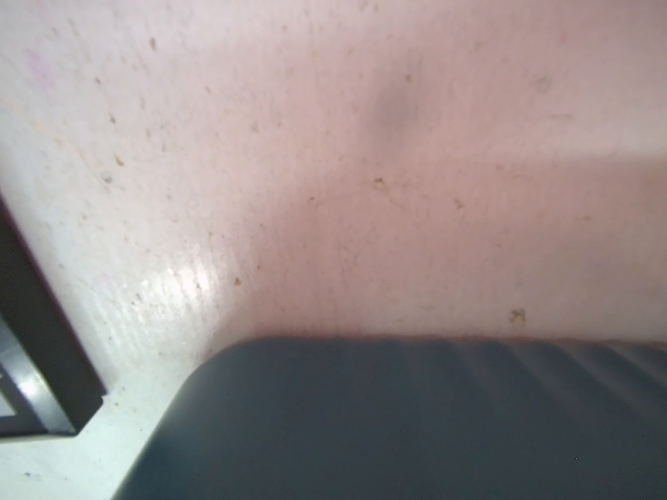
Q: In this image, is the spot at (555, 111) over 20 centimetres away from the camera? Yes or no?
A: no
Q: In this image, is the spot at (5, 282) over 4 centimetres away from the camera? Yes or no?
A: yes
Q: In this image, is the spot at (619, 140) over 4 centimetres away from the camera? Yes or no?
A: yes
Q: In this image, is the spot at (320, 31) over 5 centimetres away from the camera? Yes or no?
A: yes
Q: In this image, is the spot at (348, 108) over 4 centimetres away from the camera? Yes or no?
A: yes
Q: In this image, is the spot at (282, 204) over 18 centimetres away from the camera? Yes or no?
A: no
